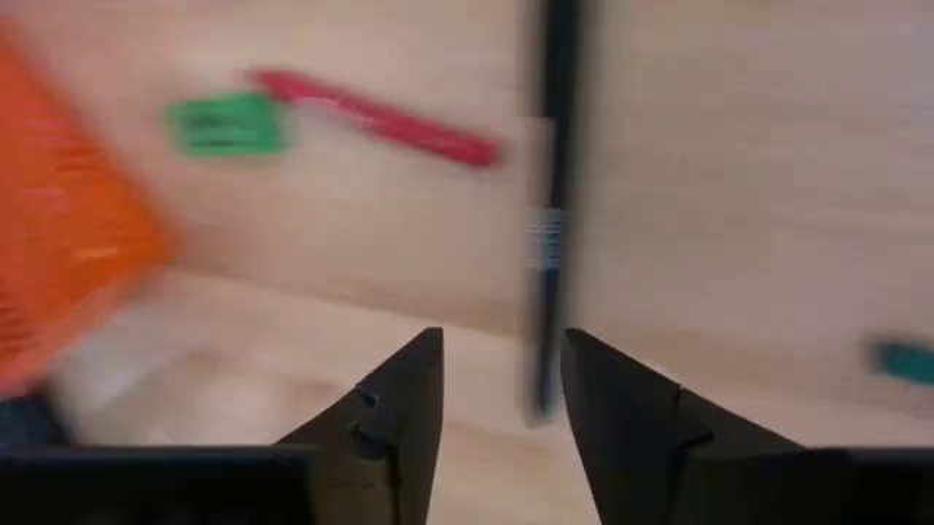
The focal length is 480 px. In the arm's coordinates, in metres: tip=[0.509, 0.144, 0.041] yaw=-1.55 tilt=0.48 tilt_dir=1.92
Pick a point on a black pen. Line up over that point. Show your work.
Black pen: pixel (550, 204)
Going straight down, the gripper lands at: (559, 268)
Gap right in the image ≈ -0.005 m
Gap up in the image ≈ 0.019 m
Image right, in the arm's axes = (cos(yaw), sin(yaw)) = (cos(-1.55), sin(-1.55)) = (0.021, -1.000)
Image up, in the arm's axes = (-sin(yaw), cos(yaw)) = (1.000, 0.021)
Move = gap right × image right + gap up × image up = -0.005 × (0.021, -1.000) + 0.019 × (1.000, 0.021) = (0.019, 0.005) m
Target = tip + move = (0.509, 0.144) + (0.019, 0.005) = (0.528, 0.149) m
Length of the move = √(0.019² + 0.005²) = 0.01965 m
Lined up before moving (within 0.02 m)? 0.01965 < 0.02, so yes
